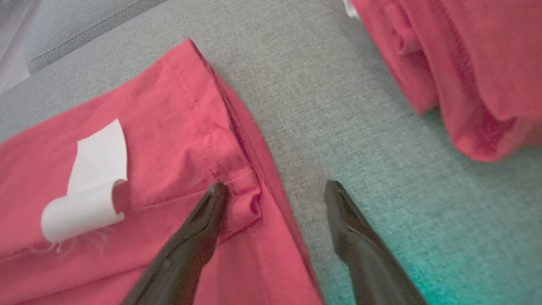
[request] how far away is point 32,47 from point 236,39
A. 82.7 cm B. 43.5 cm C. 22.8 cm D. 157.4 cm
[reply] B. 43.5 cm
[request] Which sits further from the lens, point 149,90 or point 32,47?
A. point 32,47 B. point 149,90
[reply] A. point 32,47
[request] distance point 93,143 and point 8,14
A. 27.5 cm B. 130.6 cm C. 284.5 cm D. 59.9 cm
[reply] C. 284.5 cm
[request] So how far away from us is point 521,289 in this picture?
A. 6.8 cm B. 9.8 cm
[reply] A. 6.8 cm
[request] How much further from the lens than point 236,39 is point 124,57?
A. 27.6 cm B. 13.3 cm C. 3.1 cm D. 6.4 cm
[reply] C. 3.1 cm
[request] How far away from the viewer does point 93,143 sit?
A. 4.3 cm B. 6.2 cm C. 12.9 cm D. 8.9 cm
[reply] C. 12.9 cm
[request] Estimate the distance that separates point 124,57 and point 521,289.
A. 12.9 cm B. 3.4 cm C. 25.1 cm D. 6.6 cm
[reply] C. 25.1 cm
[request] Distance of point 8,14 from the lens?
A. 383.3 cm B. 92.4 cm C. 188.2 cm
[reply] C. 188.2 cm
